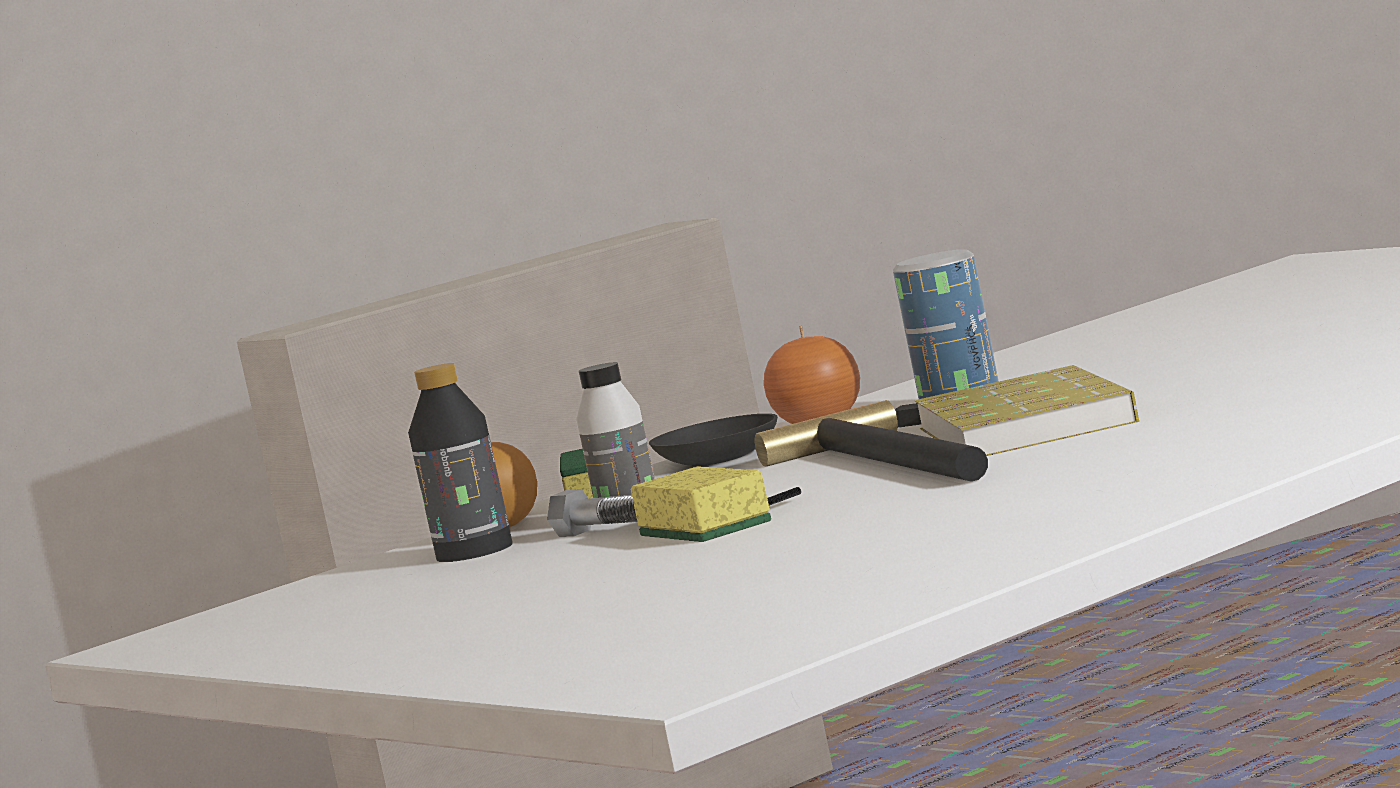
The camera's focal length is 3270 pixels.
Please report the distance between the lens and the book located at (1028,410). Answer in m. Answer: around 2.39 m
dist the bottle located at (611,433) to the book located at (1028,410)? Answer in m. Answer: around 0.31 m
The bottle located at (611,433) — depth? Answer in m. Answer: around 2.41 m
Depth-wise, which is further back, the surface at (125,375) or the can located at (945,322)? Answer: the surface at (125,375)
Depth reading at the surface at (675,435)? Answer in m. Answer: around 2.65 m
